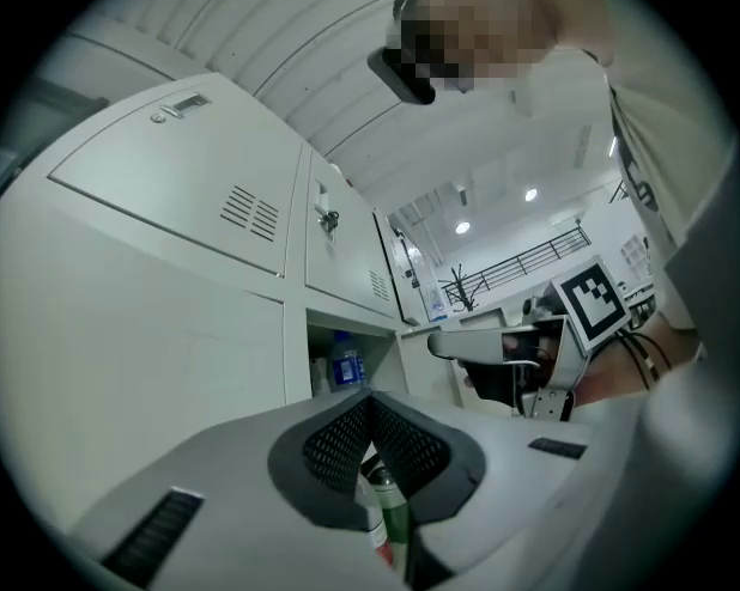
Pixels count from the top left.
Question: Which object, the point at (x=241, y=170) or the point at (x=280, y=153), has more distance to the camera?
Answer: the point at (x=280, y=153)

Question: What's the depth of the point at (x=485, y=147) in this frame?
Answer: 111.0 centimeters

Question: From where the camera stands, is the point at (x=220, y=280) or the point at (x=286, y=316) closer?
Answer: the point at (x=220, y=280)

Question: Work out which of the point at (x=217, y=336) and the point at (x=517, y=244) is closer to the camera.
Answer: the point at (x=217, y=336)

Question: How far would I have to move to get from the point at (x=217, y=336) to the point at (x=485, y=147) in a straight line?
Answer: 194.5 centimeters

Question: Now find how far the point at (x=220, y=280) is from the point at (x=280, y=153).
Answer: 29.3 centimeters

